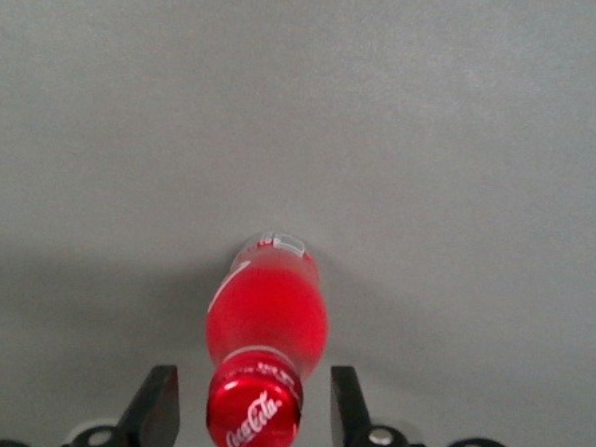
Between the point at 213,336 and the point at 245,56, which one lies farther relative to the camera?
the point at 245,56

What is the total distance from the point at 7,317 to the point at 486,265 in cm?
30.9

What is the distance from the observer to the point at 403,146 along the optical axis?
1.045 feet

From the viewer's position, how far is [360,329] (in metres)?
0.333

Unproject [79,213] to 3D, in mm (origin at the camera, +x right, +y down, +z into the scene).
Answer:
(-137, -6, 319)

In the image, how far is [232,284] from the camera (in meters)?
0.211

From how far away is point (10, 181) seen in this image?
315 mm

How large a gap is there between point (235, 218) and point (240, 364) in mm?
181

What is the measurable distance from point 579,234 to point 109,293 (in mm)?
300

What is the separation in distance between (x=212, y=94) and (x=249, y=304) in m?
0.164

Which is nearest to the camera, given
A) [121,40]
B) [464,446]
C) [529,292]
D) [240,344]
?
[464,446]

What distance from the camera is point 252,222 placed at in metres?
0.322

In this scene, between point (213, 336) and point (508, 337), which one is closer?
point (213, 336)

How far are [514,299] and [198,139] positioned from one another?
22.3cm

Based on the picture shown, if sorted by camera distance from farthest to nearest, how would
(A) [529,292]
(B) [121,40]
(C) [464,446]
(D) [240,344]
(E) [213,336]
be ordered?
(A) [529,292], (B) [121,40], (E) [213,336], (D) [240,344], (C) [464,446]

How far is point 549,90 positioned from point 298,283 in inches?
8.31

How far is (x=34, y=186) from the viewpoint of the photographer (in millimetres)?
316

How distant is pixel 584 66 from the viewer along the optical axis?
315 mm

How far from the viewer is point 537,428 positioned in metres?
0.345

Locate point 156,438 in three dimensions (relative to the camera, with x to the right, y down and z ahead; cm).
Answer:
(-3.7, 5.5, 13.2)

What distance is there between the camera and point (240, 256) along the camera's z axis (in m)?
0.287

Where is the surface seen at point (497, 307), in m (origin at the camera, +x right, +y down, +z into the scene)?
(0.127, 0.053, 0.334)
